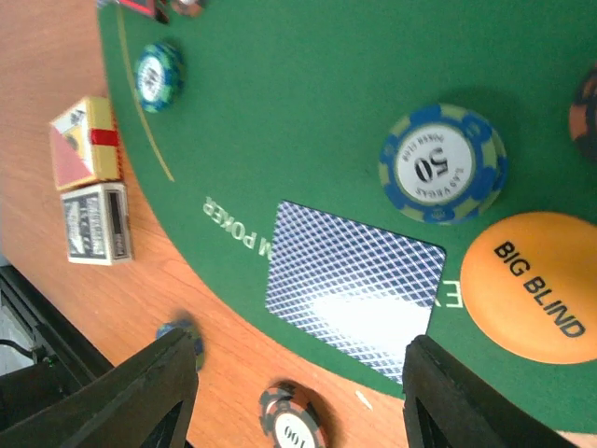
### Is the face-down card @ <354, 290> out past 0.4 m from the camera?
no

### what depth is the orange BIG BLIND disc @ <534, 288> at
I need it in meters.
0.118

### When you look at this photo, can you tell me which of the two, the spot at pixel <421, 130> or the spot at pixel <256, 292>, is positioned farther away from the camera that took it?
spot at pixel <256, 292>

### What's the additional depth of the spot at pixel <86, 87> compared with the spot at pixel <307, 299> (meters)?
0.142

